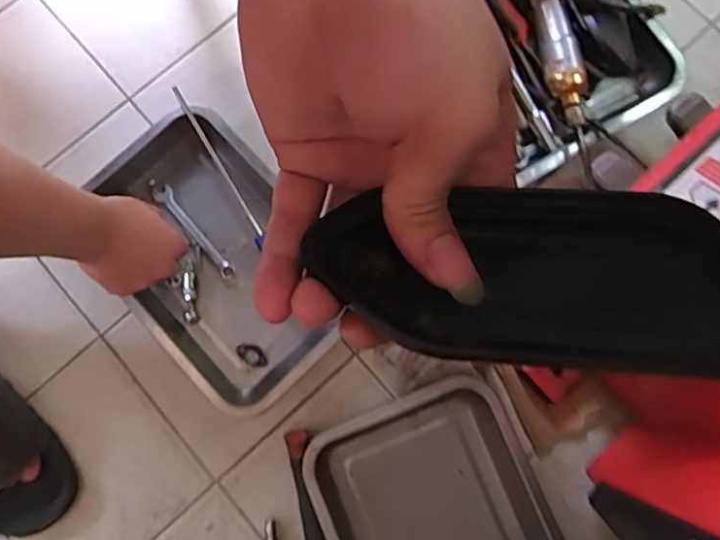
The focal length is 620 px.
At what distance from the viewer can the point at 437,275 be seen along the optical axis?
19.4 cm

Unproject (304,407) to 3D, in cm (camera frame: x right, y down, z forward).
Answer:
(-6.5, 14.8, 69.5)

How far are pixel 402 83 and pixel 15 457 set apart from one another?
2.054ft

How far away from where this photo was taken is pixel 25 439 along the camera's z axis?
0.625 meters

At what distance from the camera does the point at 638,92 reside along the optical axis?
0.772 m

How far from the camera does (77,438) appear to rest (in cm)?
65.6

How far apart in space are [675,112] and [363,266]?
63.0 centimetres

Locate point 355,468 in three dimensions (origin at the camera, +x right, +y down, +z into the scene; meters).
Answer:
(-0.010, 0.207, 0.685)

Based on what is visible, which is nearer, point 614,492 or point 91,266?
point 91,266

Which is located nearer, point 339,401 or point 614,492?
point 614,492

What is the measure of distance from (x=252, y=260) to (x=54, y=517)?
33.7 centimetres

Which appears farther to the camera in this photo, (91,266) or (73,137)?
(73,137)

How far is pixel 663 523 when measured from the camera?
1.773ft

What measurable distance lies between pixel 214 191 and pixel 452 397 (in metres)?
0.348

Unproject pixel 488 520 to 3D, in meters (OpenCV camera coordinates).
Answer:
(0.127, 0.257, 0.702)

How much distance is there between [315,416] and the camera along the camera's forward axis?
69.7 centimetres

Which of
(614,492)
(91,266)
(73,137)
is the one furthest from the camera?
(73,137)

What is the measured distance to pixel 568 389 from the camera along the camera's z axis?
71.2 centimetres

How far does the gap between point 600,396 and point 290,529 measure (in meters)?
0.355

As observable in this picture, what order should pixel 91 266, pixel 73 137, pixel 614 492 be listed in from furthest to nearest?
pixel 73 137
pixel 614 492
pixel 91 266

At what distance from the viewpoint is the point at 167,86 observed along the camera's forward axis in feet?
2.330

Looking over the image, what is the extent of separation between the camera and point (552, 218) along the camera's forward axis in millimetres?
206

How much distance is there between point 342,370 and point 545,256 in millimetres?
520
